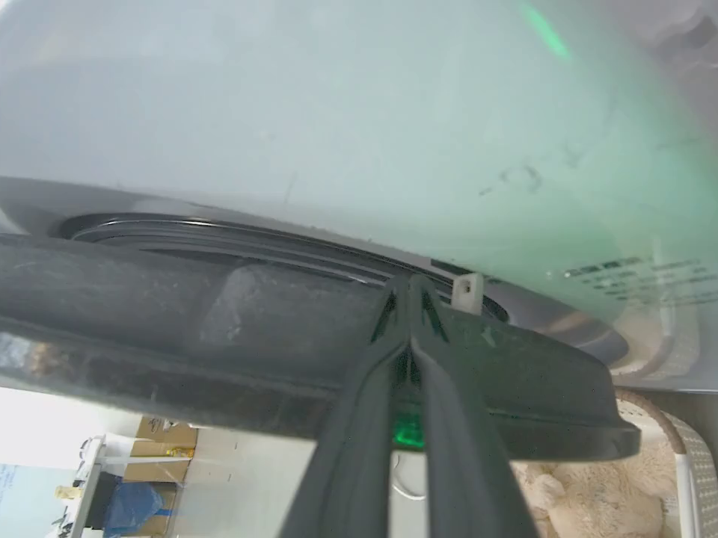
Between the surface at <641, 479> and the surface at <674, 435>, the one lying at greater depth is the surface at <641, 479>.
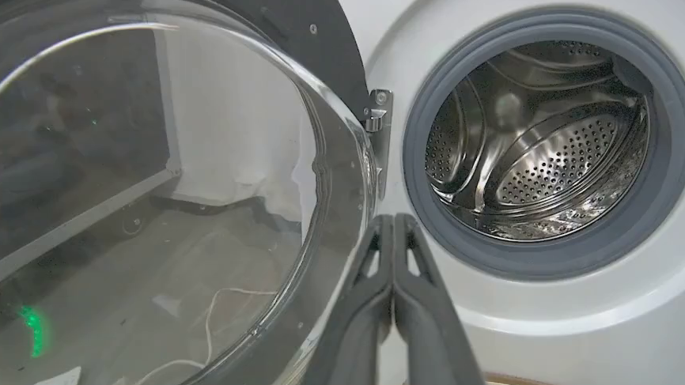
Between the surface at <19, 13> and the surface at <592, 105>, the one lying at greater depth is the surface at <592, 105>.
